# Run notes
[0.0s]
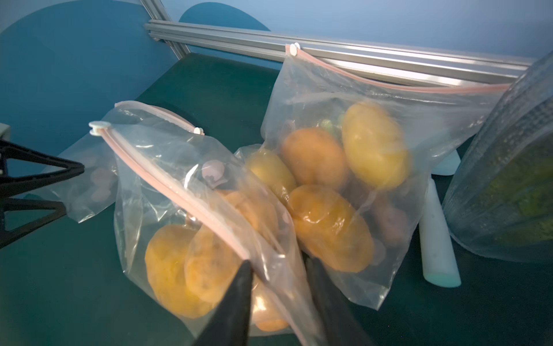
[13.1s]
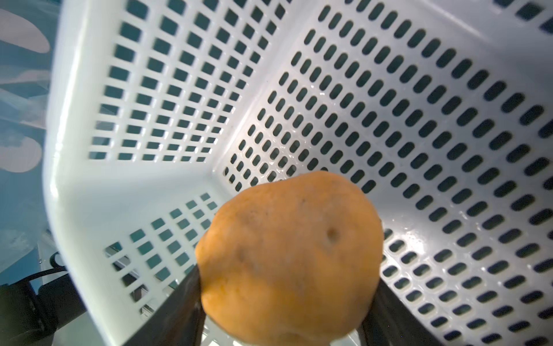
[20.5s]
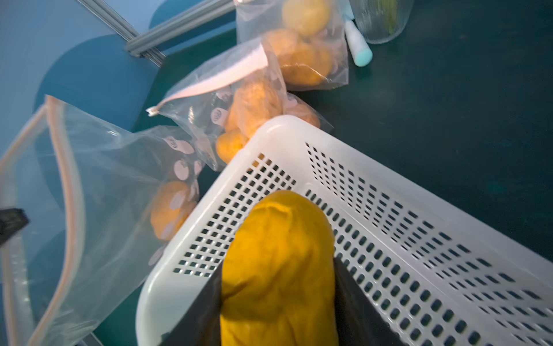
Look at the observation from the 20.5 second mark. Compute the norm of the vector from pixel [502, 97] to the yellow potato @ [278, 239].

293 mm.

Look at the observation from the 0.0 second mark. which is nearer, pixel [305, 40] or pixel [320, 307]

Pixel [320, 307].

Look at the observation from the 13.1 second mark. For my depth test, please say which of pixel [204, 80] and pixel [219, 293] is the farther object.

Pixel [204, 80].

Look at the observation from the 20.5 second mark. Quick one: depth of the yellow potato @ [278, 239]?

82 mm.

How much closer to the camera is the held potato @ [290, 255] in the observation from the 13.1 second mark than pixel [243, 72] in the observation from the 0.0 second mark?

383 mm.

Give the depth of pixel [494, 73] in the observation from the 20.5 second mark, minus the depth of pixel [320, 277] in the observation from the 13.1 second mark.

154 mm.

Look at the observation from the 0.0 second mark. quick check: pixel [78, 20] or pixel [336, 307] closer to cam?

Pixel [336, 307].

